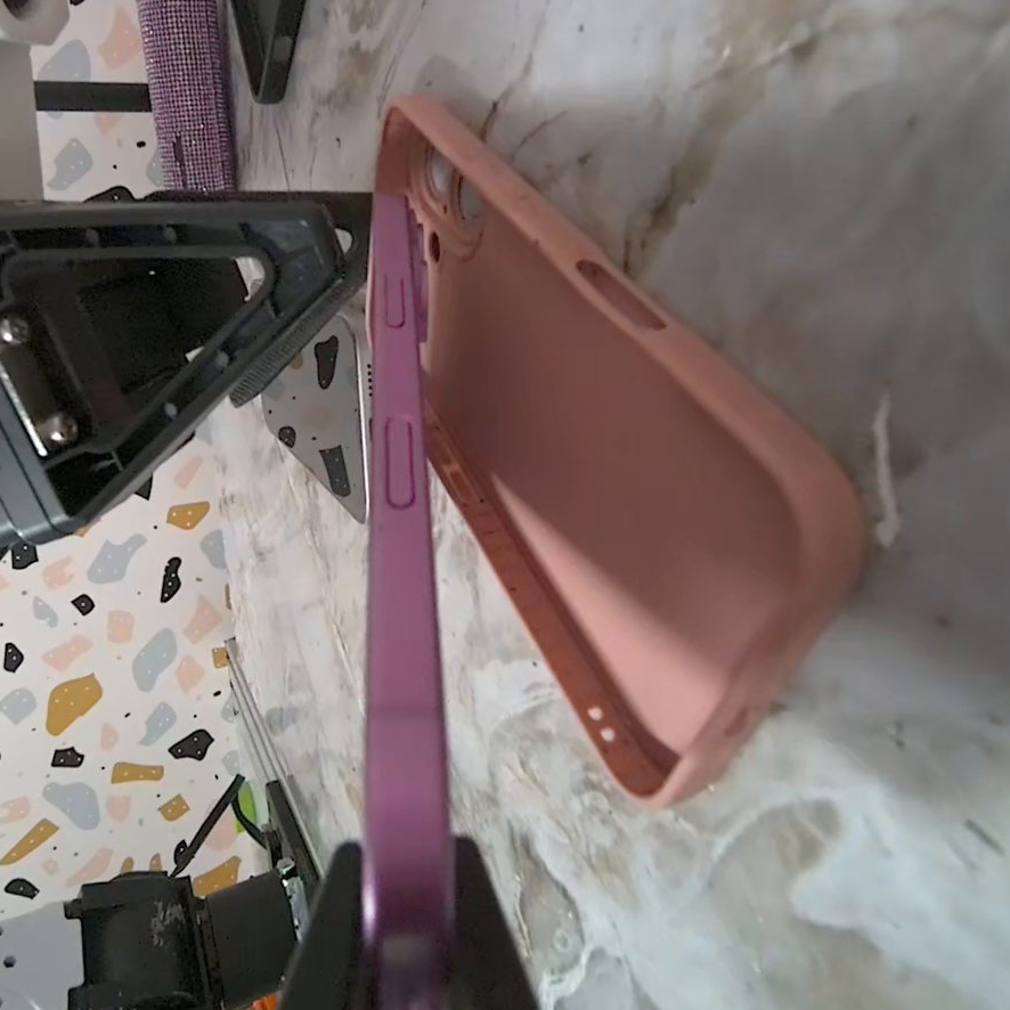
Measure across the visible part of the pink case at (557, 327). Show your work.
Actual size ≈ 13.4 cm
Endpoints: (427, 99), (772, 701)
Apparent size = √((772 - 427)² + (701 - 99)²) = 694 px
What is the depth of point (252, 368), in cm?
17.0
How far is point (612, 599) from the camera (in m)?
0.14
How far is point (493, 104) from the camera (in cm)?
16.8
